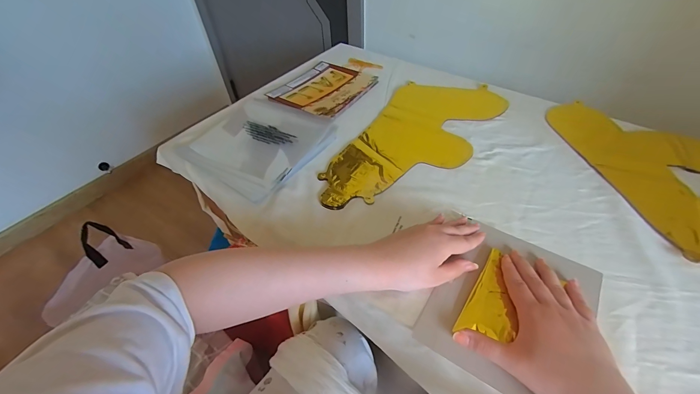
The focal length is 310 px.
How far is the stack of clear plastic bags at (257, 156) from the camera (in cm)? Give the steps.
Edge pixels: (178, 151), (335, 126)
Actual span ≈ 29.1 cm
Apparent span = √((335 - 178)² + (151 - 126)²) = 159 px
Distance = focal length · actual span / apparent span = 310 · 29.1 / 159 = 56.7 cm
